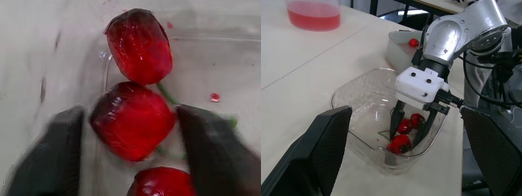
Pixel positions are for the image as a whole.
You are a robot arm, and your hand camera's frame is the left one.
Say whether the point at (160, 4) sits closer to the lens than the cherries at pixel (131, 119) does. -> No
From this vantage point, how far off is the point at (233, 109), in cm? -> 11.2 centimeters
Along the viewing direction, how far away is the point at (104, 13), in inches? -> 4.7 inches
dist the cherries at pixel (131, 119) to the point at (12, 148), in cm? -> 6.0 centimeters
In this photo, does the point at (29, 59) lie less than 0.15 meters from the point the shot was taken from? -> Yes
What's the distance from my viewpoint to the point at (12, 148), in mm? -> 112 millimeters
